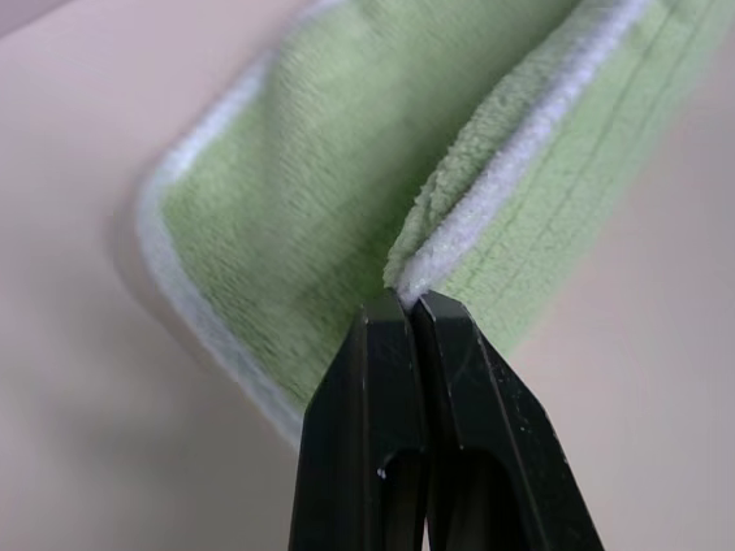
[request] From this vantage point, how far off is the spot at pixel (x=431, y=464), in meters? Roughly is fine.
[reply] 0.06 m
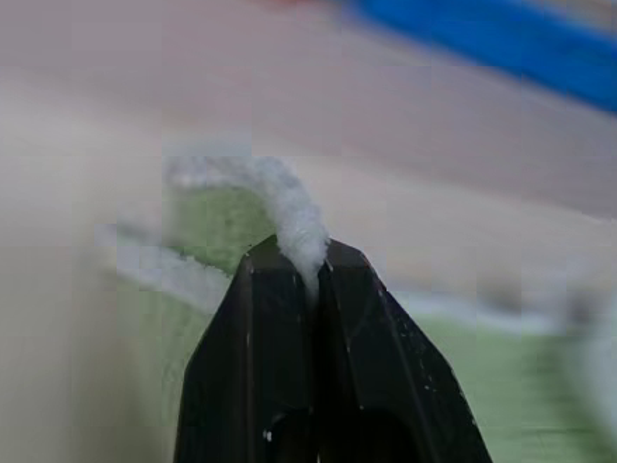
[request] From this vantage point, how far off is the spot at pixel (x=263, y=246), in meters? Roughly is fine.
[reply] 0.08 m
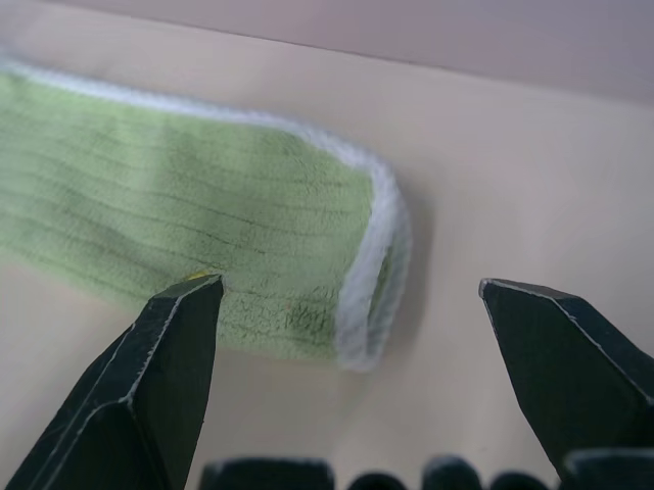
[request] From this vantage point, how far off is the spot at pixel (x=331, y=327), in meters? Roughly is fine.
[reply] 0.16 m
